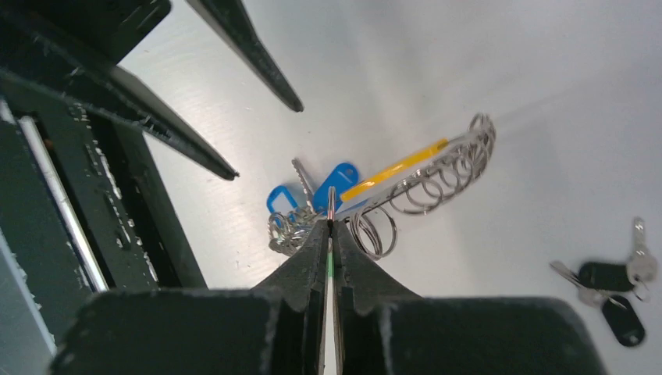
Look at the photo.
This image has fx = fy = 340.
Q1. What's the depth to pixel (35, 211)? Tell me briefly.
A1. Maybe 0.297 m.

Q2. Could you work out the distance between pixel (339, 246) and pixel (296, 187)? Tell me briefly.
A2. About 0.177 m, straight-line.

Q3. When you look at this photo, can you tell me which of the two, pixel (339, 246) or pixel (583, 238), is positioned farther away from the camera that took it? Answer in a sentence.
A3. Pixel (583, 238) is deeper.

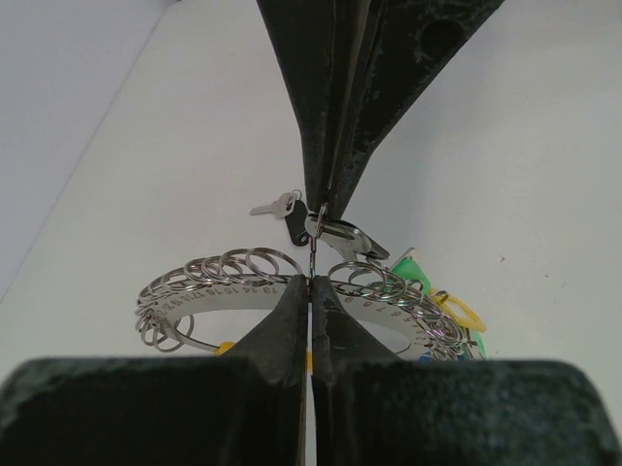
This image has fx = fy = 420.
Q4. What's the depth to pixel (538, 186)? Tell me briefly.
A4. Maybe 0.271 m.

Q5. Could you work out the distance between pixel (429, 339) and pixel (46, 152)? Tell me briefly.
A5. About 0.642 m, straight-line.

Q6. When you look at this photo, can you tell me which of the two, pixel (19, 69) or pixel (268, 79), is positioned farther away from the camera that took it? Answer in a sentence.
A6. Pixel (19, 69) is deeper.

